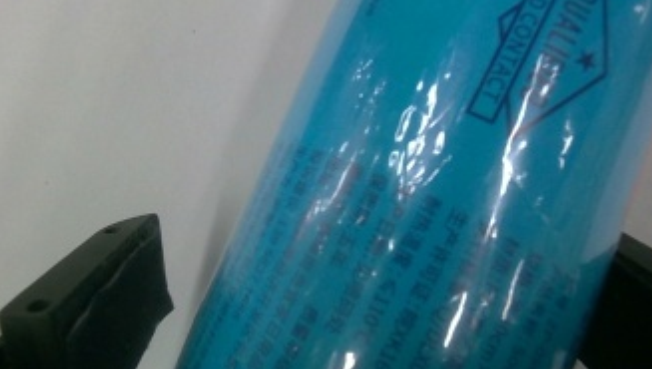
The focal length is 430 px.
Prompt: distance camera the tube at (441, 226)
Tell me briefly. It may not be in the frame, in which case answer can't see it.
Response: Depth: 2.0 in.

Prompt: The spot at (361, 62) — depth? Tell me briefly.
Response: Depth: 2.4 in.

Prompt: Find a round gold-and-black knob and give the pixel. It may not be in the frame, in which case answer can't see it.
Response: can't see it

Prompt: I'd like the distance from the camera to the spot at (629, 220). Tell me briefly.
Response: Maybe 4.1 in.

